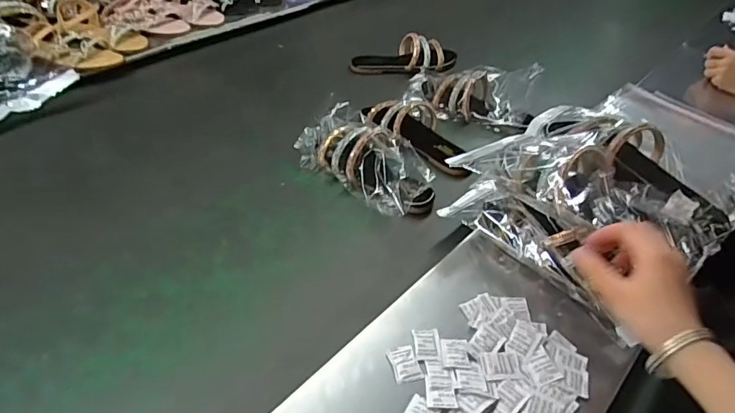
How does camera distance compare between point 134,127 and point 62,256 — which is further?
point 134,127

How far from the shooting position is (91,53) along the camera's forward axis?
97.2cm

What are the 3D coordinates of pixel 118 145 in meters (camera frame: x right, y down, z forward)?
(-0.406, -0.099, 0.793)

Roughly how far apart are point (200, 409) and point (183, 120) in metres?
0.54

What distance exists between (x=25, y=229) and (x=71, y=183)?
9.6cm

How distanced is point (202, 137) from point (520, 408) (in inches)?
25.58

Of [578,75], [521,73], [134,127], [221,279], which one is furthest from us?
[578,75]

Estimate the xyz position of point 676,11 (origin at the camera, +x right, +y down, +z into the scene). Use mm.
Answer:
(834, -527, 1312)

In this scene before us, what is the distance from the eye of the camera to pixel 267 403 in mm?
481

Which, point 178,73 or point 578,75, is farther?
point 578,75

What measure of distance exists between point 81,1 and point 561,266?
120.3 cm

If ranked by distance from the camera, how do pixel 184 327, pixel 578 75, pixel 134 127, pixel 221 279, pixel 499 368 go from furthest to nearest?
pixel 578 75, pixel 134 127, pixel 221 279, pixel 184 327, pixel 499 368

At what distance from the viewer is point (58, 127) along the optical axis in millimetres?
797

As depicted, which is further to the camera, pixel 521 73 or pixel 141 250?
pixel 521 73

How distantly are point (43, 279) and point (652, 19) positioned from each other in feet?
4.86

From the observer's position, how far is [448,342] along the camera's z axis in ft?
1.74

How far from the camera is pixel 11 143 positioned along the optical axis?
770 millimetres

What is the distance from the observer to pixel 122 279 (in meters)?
0.61

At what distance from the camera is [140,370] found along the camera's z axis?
518mm

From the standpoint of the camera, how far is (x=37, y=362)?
1.721ft

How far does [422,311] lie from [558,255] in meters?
0.17

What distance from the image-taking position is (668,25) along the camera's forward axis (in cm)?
127.0

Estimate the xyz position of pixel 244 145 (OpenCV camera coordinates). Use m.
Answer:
(-0.212, -0.105, 0.836)
